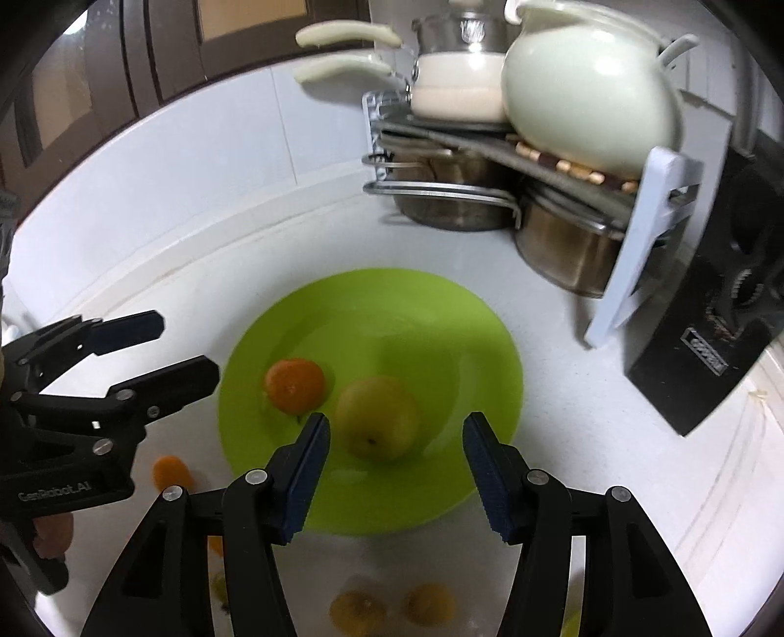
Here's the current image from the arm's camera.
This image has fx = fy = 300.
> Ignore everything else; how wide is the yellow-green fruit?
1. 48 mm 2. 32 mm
1
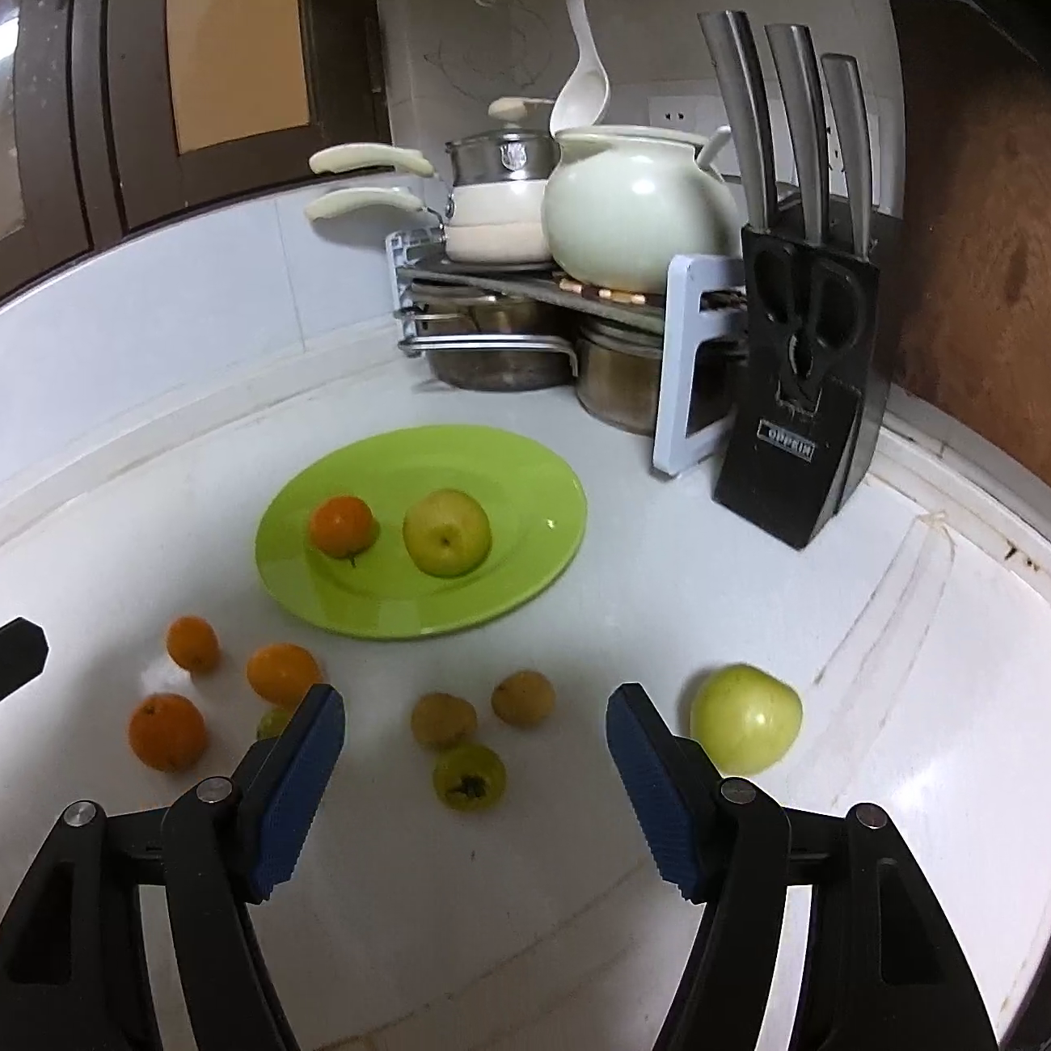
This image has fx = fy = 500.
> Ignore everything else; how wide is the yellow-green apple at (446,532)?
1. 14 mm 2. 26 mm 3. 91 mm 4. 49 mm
4
